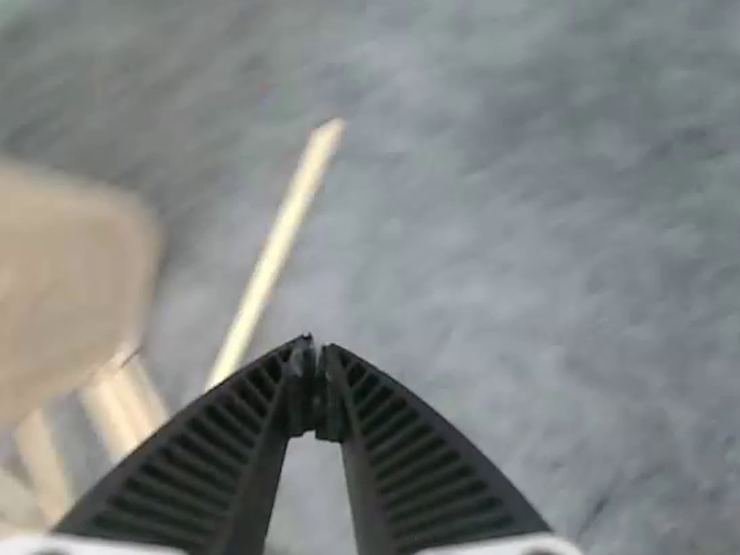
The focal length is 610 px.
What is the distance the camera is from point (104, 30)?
0.732 ft

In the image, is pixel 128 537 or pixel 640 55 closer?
pixel 128 537

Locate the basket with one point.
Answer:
[22,291]

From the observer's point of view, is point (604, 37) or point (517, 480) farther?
point (517, 480)

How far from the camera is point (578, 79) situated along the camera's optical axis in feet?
0.71

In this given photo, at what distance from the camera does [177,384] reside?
9.28 inches

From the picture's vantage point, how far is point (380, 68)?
219 millimetres

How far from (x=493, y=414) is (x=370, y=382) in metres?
0.13

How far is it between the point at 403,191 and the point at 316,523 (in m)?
0.13

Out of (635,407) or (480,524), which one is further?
(635,407)

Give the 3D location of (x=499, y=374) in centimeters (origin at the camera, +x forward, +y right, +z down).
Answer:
(22.9, 4.8, 3.6)

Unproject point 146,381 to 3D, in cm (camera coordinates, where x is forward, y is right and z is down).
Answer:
(23.6, -8.6, 4.0)

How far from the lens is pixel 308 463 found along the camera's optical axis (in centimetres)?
23.7

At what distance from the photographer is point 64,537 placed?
0.07 m

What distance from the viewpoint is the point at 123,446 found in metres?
0.24

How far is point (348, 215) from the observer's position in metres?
0.23

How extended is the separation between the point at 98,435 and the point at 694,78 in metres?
0.26
